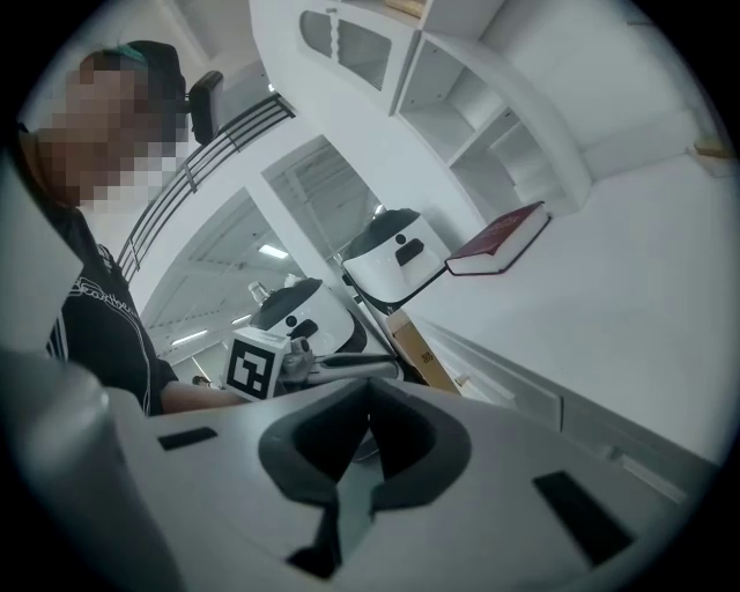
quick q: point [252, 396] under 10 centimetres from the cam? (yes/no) No.
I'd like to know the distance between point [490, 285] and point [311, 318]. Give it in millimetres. 765
